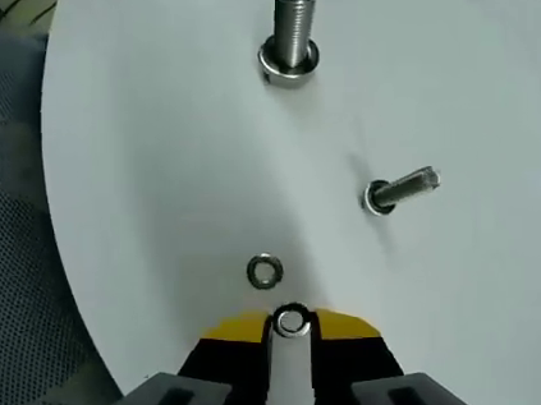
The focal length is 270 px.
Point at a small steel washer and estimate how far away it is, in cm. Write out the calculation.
Pixel: (265, 258)
Endpoints: (247, 271), (283, 271)
Size in pixels = 283 - 247 = 36 px
Actual size ≈ 1.9 cm
Depth = focal length × actual size / size in pixels = 270 × 1.9 / 36 = 14.2 cm
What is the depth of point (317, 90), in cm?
15.8
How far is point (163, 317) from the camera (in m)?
0.134
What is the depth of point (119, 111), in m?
0.153
